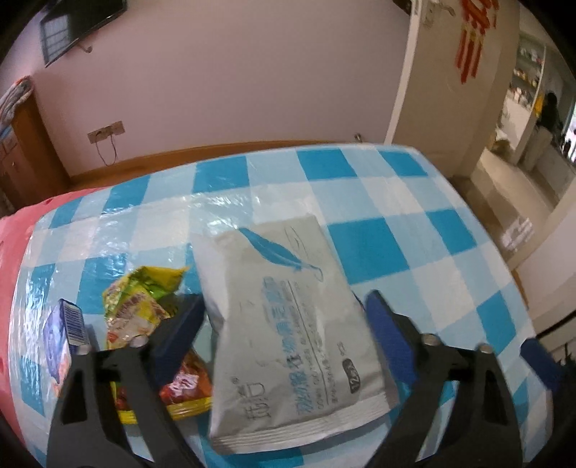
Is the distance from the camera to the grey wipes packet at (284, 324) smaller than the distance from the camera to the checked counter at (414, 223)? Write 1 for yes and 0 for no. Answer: 1
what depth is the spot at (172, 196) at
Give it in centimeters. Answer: Roughly 19.4 cm.
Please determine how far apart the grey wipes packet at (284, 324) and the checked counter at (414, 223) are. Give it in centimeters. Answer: Roughly 16.2 cm.
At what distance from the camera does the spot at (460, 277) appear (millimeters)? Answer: Roughly 150 mm.
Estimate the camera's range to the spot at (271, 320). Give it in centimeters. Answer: Roughly 9.3 cm.
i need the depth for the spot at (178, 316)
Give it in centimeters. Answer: Roughly 8.4 cm.
